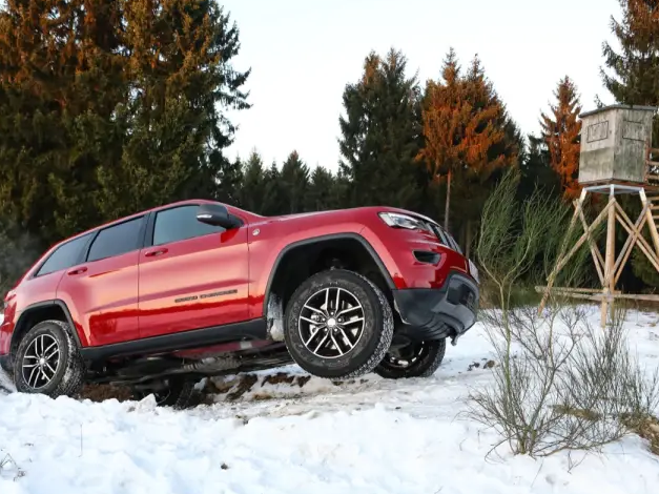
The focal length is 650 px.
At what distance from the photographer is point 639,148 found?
1542cm

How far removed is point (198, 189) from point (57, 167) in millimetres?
4499

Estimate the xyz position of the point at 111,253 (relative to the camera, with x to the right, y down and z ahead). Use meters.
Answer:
(-2.14, 0.07, 6.34)

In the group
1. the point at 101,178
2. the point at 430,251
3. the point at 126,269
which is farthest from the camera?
the point at 101,178

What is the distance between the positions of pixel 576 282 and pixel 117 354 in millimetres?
4631

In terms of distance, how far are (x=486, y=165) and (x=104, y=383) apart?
2537 cm

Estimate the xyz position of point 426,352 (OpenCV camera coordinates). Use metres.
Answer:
(0.99, 1.08, 6.67)

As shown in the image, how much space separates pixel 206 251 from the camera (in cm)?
547

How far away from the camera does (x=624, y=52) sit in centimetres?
2309

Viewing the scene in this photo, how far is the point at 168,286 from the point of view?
5.65 m

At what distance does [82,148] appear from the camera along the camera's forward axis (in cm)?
1924

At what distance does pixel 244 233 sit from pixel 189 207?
83 centimetres

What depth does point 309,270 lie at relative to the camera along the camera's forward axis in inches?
221

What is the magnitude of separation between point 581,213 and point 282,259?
8.61m

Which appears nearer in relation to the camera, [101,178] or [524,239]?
[524,239]

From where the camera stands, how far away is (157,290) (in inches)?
226

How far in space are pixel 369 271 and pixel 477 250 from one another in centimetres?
94

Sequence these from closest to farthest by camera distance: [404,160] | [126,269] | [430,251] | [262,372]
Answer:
[430,251] < [126,269] < [262,372] < [404,160]

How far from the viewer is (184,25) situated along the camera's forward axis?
2086 cm

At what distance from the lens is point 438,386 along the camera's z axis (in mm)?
5840

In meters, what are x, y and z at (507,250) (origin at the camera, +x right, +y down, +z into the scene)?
(1.59, 0.03, 5.85)

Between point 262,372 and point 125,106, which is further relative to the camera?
point 125,106

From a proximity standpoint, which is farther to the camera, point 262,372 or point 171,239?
point 262,372
